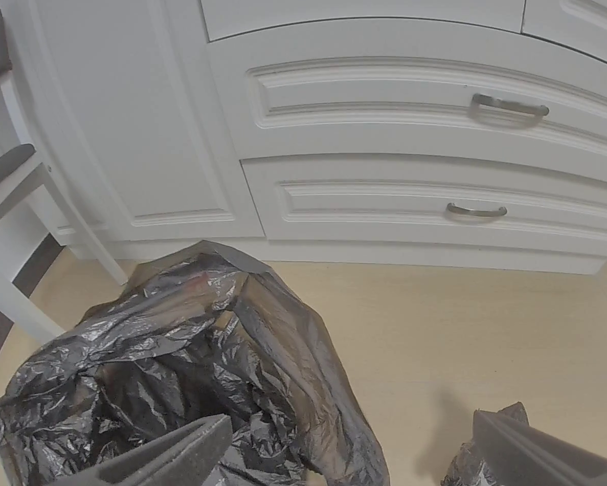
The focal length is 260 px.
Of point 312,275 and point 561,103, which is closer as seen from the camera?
point 561,103

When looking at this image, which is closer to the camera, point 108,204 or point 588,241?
point 588,241

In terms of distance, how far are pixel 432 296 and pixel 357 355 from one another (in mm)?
197

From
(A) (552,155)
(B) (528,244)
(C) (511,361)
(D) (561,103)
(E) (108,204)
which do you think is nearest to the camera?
(D) (561,103)

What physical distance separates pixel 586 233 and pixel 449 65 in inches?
17.01

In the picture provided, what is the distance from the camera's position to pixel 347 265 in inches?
22.69

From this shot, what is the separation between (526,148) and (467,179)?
0.103 m

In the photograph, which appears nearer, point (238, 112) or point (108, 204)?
point (238, 112)

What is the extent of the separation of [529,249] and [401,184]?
32.1cm

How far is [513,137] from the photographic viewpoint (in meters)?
0.295

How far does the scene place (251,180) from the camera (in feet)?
1.534

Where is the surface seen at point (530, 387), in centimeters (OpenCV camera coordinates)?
(37.4, 23.1, 29.8)

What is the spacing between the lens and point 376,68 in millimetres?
299

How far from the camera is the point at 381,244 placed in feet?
1.692

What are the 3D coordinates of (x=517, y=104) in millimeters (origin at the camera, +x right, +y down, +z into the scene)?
(263, -192, 260)

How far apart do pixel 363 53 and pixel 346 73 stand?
0.108ft

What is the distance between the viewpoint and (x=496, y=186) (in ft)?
1.180

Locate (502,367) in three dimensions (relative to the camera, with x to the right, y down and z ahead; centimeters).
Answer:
(33.7, 20.4, 33.9)

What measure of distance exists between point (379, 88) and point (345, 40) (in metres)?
0.074

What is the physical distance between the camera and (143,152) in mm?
466

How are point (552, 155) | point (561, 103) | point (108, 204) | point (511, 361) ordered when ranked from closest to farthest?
point (561, 103) < point (552, 155) < point (511, 361) < point (108, 204)

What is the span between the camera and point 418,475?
25.7cm

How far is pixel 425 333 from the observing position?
0.422 metres
